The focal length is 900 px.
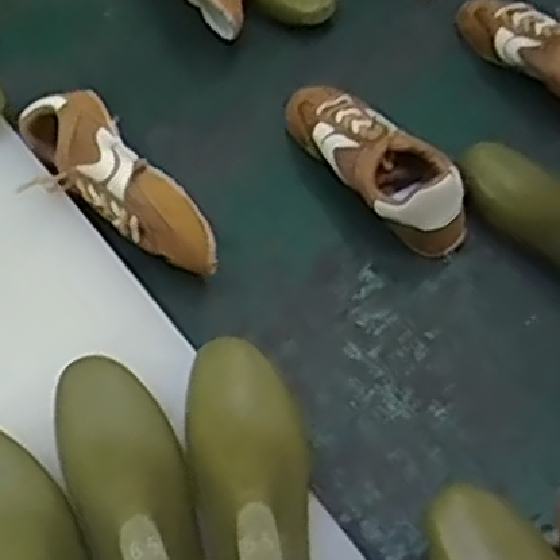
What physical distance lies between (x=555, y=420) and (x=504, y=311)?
104 mm

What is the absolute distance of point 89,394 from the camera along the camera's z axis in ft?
1.991

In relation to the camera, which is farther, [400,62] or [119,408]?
[400,62]

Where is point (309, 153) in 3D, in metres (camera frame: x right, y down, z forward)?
(0.028, -0.119, 0.859)

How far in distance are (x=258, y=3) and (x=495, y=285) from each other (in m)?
0.443

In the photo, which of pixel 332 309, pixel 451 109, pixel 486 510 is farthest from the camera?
pixel 451 109

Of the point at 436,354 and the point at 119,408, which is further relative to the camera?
the point at 436,354

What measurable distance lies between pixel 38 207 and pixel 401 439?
14.13 inches

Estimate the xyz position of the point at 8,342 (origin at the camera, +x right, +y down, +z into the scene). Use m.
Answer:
(-0.210, 0.048, 0.686)

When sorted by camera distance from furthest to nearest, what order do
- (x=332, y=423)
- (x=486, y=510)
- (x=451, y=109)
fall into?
(x=451, y=109)
(x=332, y=423)
(x=486, y=510)

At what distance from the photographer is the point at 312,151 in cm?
85.3

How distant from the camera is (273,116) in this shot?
904 millimetres

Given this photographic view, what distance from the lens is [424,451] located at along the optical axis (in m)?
0.675

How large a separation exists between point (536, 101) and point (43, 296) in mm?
542

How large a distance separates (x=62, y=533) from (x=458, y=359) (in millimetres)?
342

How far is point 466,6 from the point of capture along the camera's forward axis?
0.994 meters

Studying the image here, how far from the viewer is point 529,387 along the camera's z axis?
0.738m

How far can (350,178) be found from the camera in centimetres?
81.3

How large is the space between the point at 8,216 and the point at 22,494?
0.266 meters

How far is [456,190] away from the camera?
31.06 inches

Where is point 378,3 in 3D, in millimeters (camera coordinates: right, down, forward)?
(110, -310, 1038)

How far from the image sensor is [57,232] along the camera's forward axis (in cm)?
74.9
